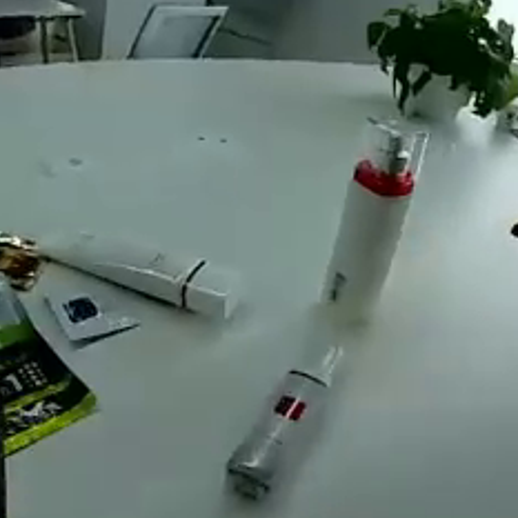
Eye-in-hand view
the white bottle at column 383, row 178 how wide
4 cm
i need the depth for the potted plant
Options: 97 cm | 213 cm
97 cm
